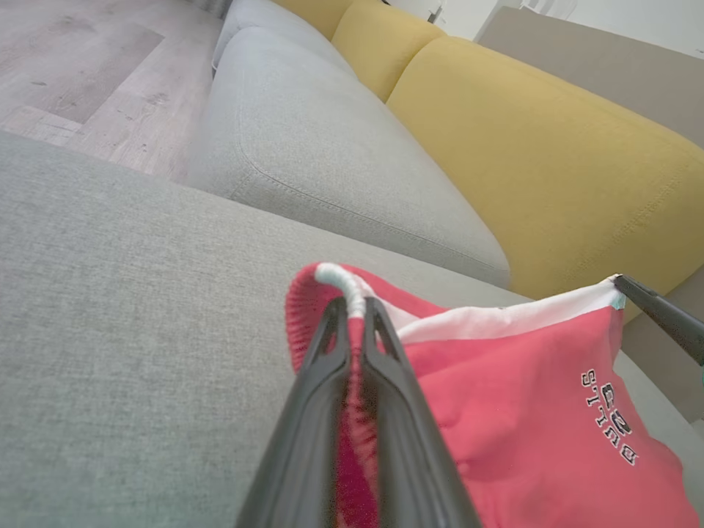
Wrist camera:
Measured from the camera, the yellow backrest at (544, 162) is 747 millimeters away.
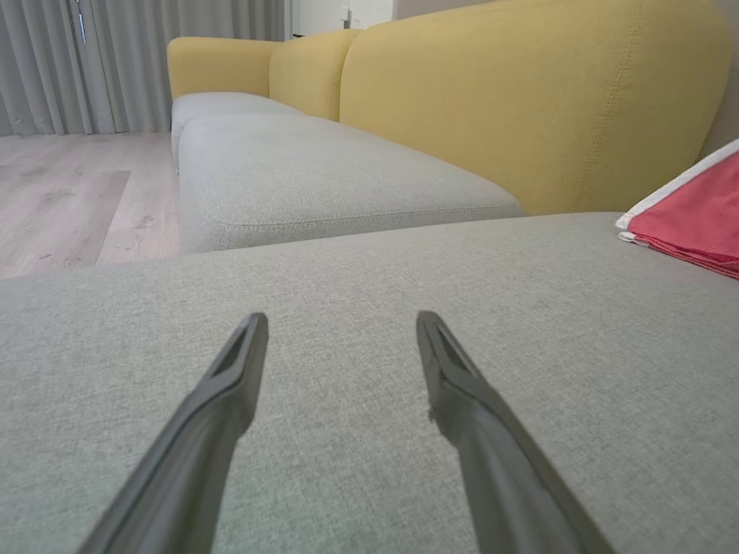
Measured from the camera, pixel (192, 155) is 804 millimeters away.
